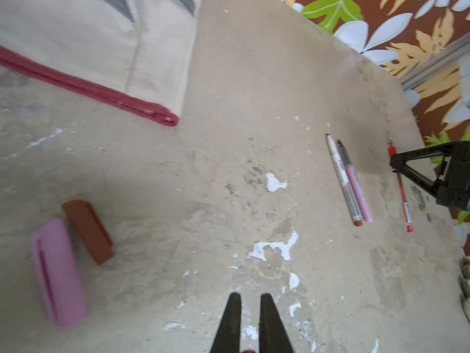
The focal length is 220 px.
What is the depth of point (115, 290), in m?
0.145
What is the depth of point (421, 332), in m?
0.322
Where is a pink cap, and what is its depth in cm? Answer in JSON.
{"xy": [57, 271], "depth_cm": 12.6}
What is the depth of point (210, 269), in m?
0.183
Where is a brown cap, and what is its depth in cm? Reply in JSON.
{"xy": [88, 231], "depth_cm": 14.0}
